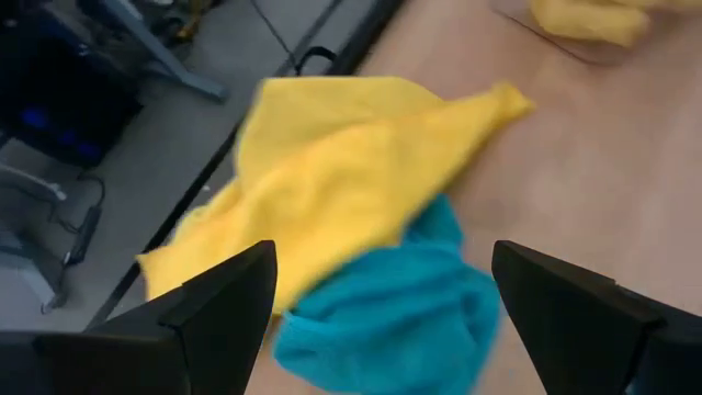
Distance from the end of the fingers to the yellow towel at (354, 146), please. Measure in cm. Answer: 13.1 cm
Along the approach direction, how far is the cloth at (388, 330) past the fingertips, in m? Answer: 0.061 m
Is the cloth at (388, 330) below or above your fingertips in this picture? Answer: below
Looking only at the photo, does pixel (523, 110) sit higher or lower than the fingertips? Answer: higher
